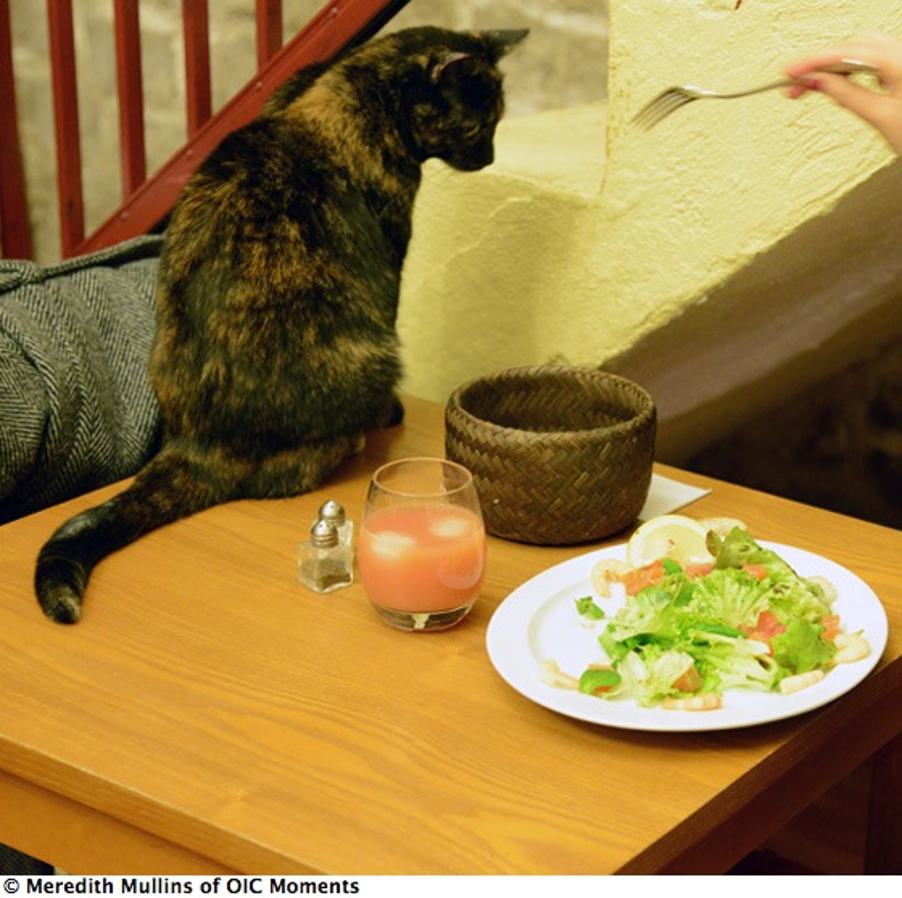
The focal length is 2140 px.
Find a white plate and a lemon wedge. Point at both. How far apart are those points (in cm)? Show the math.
White plate: pixel (577, 644), depth ≈ 138.0 cm
Lemon wedge: pixel (669, 541), depth ≈ 143.8 cm
Gap in the image plane ≈ 9.1 cm
Depth gap = 143.8 - 138.0 = 5.8 cm
Total distance = √(gap in the image plane² + depth gap²) = √(9.1² + 5.8²) = 10.8 cm
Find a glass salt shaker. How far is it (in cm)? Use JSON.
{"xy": [324, 559], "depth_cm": 147.4}
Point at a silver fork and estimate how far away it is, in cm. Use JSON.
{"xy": [701, 92], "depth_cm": 156.3}
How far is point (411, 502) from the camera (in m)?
1.396
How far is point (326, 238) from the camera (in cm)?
163.8
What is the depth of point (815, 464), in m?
2.102
